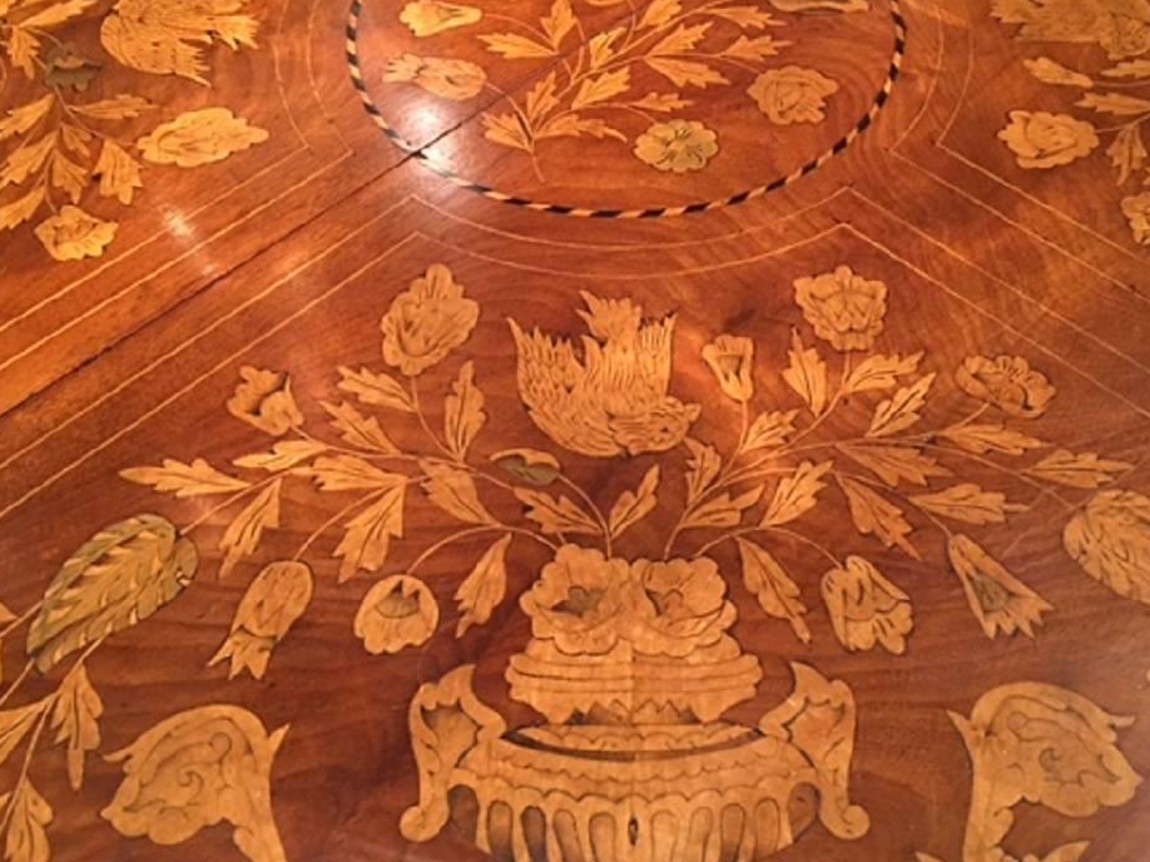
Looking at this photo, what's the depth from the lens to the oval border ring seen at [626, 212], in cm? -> 113.3 cm, roughly.
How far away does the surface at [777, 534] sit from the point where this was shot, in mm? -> It's 1017 mm away.
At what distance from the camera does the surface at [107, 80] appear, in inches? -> 46.9 in.
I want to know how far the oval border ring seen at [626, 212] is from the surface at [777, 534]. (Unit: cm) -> About 20.2 cm apart.
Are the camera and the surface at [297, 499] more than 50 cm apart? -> yes
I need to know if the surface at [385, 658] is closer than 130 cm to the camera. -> yes
